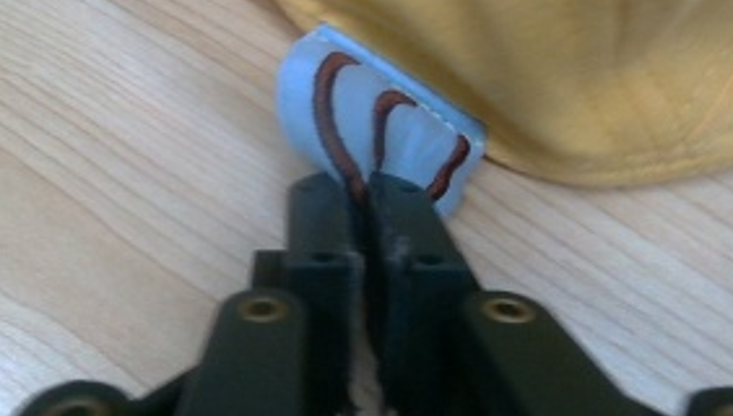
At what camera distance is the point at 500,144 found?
128 mm

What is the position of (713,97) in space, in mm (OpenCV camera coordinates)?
(73, -23, 128)

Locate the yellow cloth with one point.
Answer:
[580,19]

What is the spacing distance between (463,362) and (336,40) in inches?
2.27

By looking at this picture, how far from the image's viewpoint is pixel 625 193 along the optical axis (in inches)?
5.15

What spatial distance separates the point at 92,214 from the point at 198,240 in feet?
0.076

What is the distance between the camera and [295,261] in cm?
7.8

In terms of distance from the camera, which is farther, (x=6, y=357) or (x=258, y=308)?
(x=6, y=357)

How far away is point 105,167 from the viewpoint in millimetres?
116

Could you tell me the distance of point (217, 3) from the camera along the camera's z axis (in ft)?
0.449

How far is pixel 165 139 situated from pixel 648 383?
0.109 meters

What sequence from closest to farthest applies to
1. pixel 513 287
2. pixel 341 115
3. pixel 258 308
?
pixel 258 308 → pixel 341 115 → pixel 513 287

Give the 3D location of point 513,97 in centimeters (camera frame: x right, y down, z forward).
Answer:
(2.9, -2.2, 11.6)

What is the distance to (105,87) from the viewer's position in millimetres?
123

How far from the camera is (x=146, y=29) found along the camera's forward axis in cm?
13.1

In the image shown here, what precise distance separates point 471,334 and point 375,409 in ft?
0.101

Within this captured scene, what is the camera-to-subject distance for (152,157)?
11.8 cm

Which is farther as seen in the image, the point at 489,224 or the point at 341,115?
the point at 489,224
